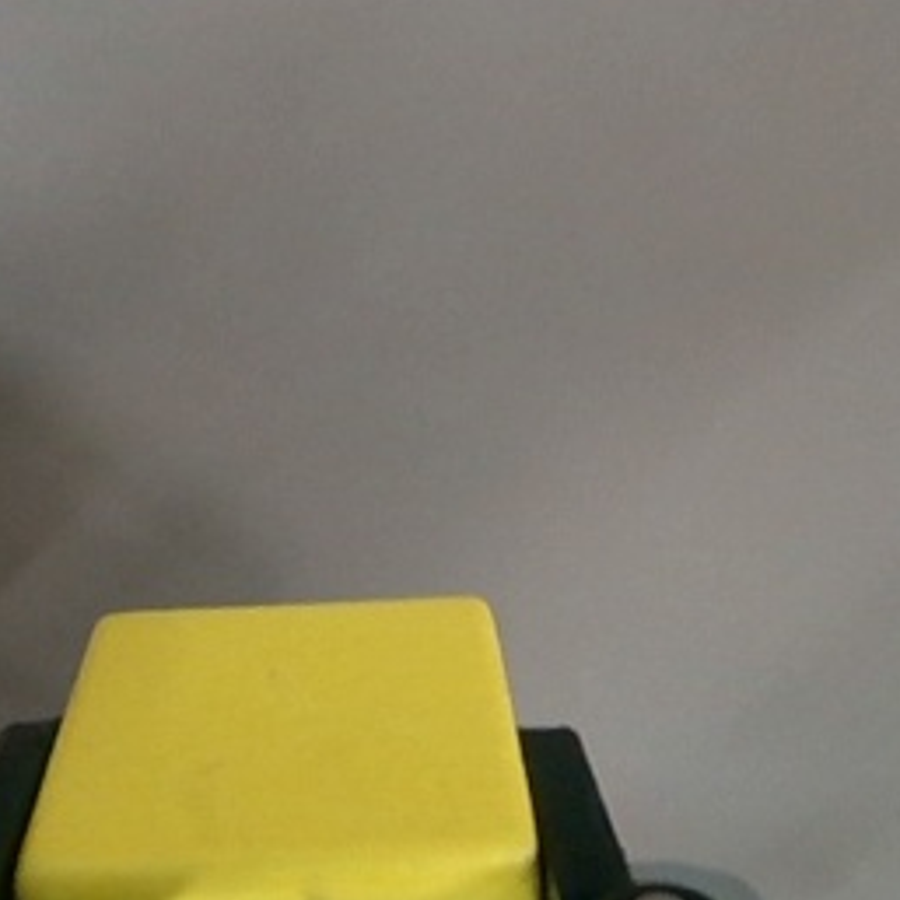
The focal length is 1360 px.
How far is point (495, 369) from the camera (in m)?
0.553
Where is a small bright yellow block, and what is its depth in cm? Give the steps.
Location: (278, 873)
Edge pixels: (22, 863), (534, 863)
Apparent size = 534 − 22 = 512 px
Actual size ≈ 4.7 cm
Depth = focal length × actual size / apparent size = 1360 × 4.7 / 512 = 12.5 cm
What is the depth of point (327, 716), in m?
0.142
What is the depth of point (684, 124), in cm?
52.0
